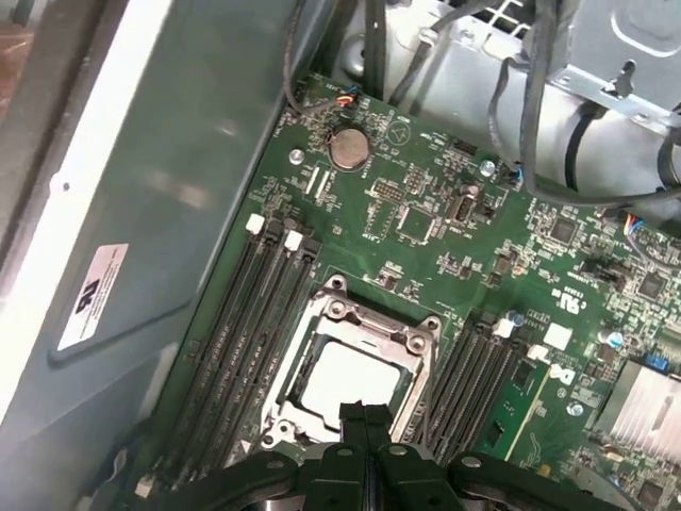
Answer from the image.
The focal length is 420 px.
**Depth to the cpu at (346, 375), please. No need to be exact. Answer in a sentence.**
It's 9 inches away.

**Estimate the distance from the camera to the coin battery at (347, 148). No need to be exact. Tell me briefly.**
Roughly 9 inches from the viewpoint.

**Measured side to side, is the coin battery at (347, 148) larger than 0.3 inches? Reply YES or NO.**
YES

